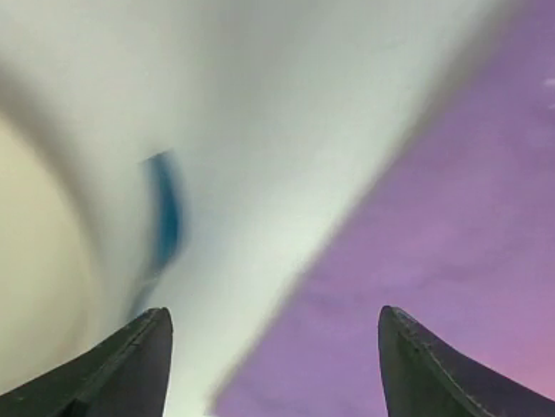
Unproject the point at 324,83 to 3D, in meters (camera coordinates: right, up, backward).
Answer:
(0.019, 0.050, -0.232)

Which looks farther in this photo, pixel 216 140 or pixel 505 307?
pixel 505 307

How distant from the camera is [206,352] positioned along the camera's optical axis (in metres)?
0.28

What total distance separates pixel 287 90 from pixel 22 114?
4.57 inches

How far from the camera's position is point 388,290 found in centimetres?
26.4

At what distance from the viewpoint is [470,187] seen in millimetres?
243

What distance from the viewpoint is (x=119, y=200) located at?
0.26 m

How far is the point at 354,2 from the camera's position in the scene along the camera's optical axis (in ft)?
0.72

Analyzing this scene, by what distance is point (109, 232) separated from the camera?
262 mm

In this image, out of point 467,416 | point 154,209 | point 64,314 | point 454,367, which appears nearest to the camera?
point 467,416

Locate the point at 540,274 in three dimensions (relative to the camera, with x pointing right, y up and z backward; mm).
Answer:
(121, -31, -256)

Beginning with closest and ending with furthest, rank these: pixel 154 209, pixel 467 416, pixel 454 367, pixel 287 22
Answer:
pixel 467 416 < pixel 454 367 < pixel 287 22 < pixel 154 209

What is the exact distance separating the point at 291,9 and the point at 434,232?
0.11 metres

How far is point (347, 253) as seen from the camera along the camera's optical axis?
0.26 meters

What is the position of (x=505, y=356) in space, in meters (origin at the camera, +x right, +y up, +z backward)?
(0.114, -0.074, -0.274)

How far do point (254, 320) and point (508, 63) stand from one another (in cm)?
16.1

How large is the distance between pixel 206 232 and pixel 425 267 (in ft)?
0.34

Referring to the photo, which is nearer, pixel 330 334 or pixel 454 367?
pixel 454 367

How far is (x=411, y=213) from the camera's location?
24.9cm

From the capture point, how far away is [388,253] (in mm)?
257

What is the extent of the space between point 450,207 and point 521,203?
0.03m

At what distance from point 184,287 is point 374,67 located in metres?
0.13

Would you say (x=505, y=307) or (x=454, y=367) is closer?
(x=454, y=367)
